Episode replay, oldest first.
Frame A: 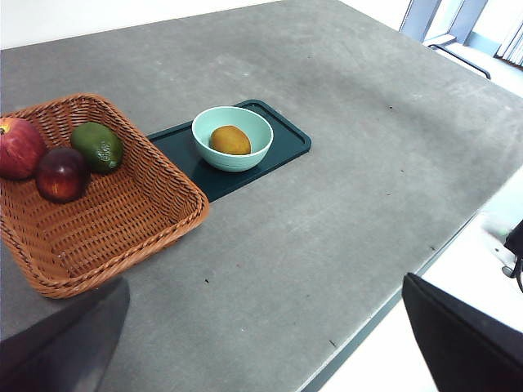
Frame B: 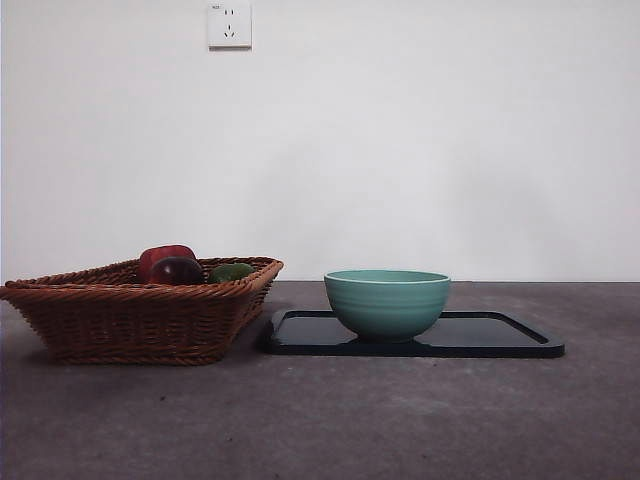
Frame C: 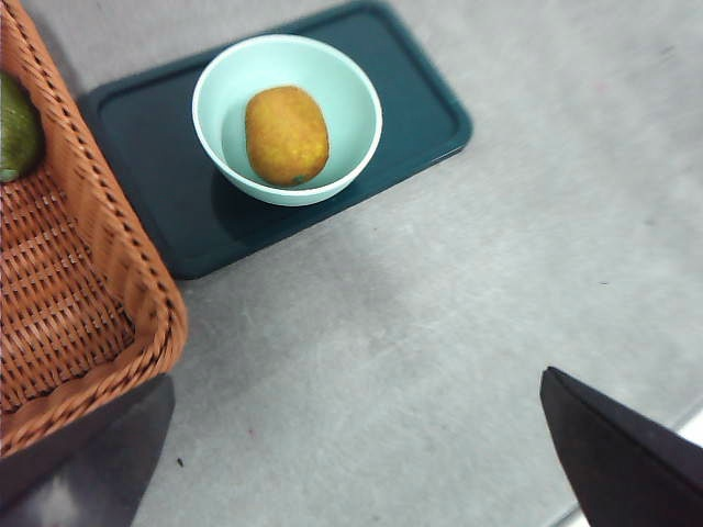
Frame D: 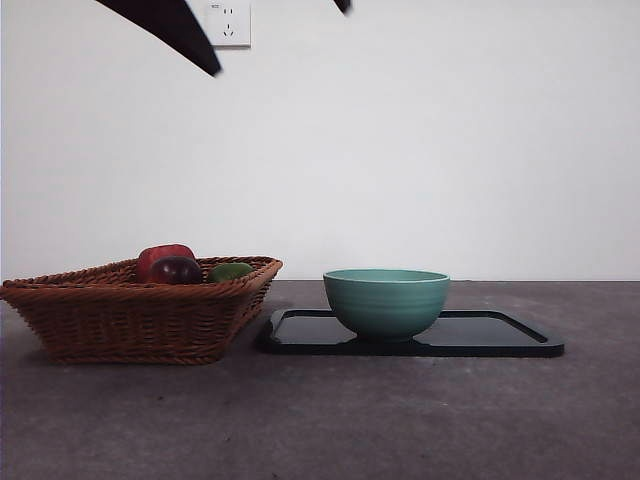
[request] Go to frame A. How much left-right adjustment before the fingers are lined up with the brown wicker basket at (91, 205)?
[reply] For the brown wicker basket at (91, 205): 224 millimeters to the left.
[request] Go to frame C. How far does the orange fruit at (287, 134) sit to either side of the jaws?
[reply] About 49 millimeters to the left, I think.
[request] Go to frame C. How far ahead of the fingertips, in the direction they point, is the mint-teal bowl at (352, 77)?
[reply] 271 millimeters more.
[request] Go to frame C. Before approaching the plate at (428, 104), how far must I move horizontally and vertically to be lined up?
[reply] About 56 millimeters to the right and 50 millimeters up.
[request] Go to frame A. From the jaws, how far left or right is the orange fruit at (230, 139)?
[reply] Probably 55 millimeters to the left.
